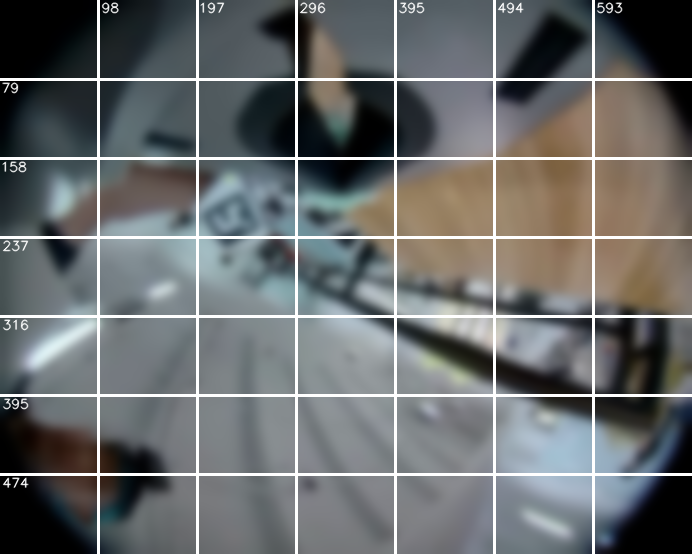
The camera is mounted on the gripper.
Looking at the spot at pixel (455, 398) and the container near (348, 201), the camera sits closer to the container near (348, 201).
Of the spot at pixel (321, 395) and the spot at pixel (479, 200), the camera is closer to the spot at pixel (479, 200).
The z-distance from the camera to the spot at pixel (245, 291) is 4.50 m.
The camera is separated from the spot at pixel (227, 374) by 2.71 m.
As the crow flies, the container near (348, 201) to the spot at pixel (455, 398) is 7.58 m.
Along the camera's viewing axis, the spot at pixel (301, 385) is 3.89 m out.
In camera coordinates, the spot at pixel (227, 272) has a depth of 4.29 m.
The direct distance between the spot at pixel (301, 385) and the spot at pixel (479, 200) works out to 5.03 m.
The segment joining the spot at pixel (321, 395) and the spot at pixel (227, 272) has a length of 4.56 m.
